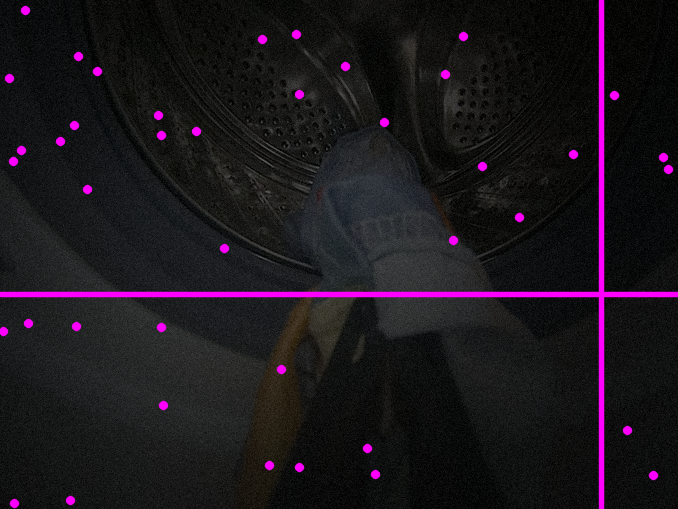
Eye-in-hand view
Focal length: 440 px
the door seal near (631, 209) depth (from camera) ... 20.7 centimetres
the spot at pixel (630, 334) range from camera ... 24.4 centimetres
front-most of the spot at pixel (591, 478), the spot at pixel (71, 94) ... the spot at pixel (71, 94)
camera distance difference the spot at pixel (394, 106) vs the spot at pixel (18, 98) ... 33.3 centimetres
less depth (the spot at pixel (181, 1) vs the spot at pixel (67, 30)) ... the spot at pixel (67, 30)
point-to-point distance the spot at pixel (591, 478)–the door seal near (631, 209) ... 24.5 centimetres
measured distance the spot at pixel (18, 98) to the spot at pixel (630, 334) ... 31.7 centimetres
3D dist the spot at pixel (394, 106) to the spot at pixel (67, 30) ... 36.2 centimetres
